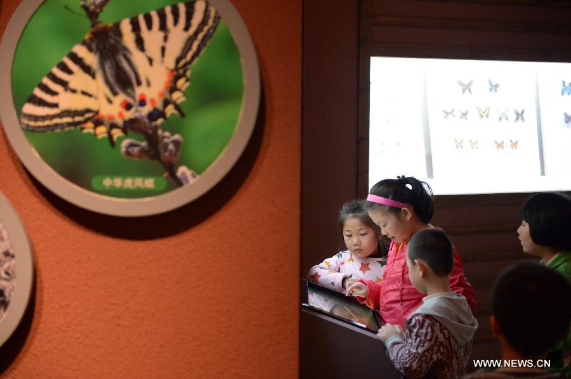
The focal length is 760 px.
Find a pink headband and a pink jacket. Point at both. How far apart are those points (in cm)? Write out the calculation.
Pink headband: pixel (385, 201), depth ≈ 239.7 cm
Pink jacket: pixel (403, 291), depth ≈ 231.2 cm
Gap across the image ≈ 27.7 cm
Depth gap = 239.7 - 231.2 = 8.5 cm
Total distance = sqrt(gap across the image^2 + depth gap^2) = sqrt(27.7^2 + 8.5^2) = 29.0 cm
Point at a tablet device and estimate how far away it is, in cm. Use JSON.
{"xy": [341, 307], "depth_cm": 213.9}
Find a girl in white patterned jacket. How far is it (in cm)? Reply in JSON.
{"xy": [356, 253], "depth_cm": 273.7}
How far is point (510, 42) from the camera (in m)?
3.343
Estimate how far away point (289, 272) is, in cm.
166.1
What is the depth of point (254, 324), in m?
1.657
